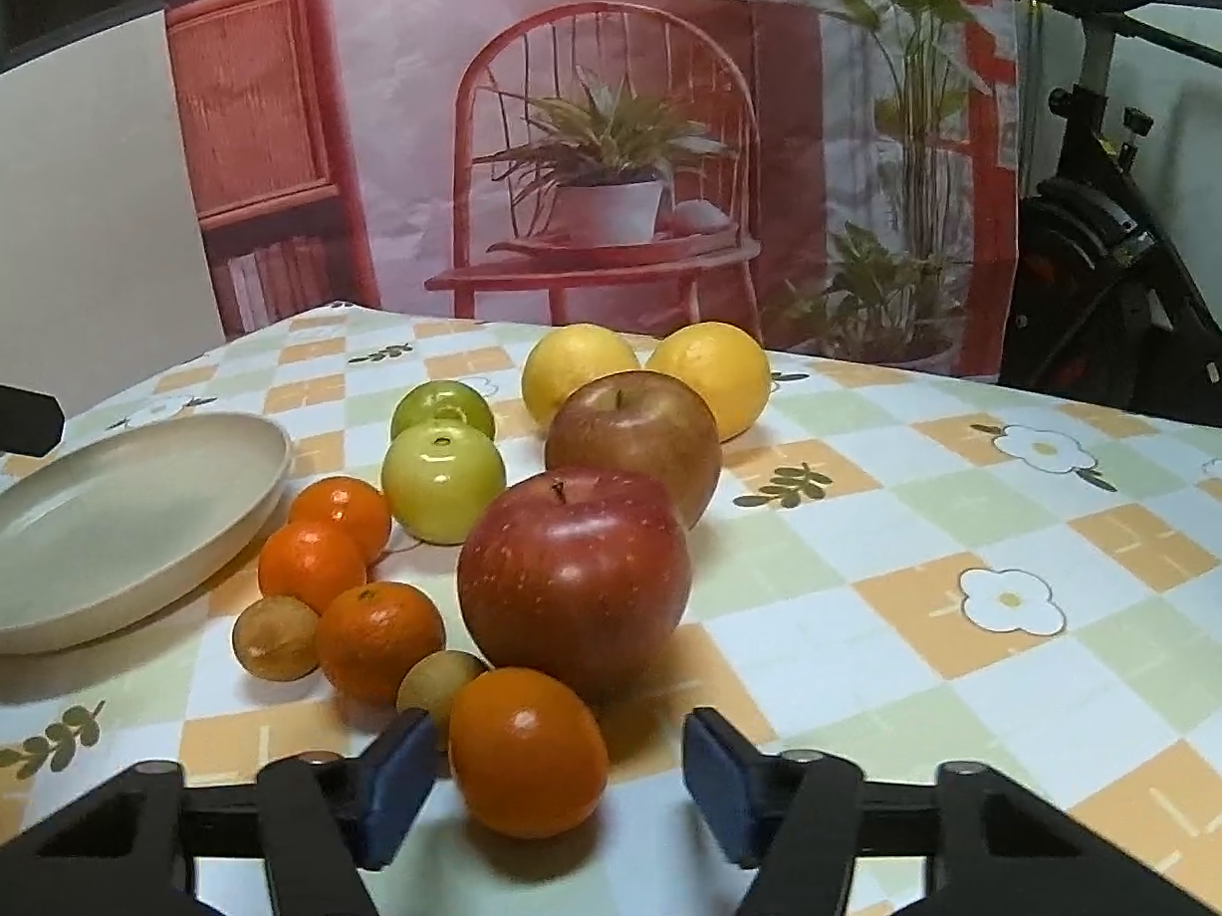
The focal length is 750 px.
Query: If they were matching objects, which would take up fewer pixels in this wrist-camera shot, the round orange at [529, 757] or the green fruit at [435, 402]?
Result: the green fruit
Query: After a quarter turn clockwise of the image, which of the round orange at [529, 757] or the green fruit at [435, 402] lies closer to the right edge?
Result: the green fruit
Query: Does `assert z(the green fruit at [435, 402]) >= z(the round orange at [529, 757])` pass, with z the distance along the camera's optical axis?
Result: yes
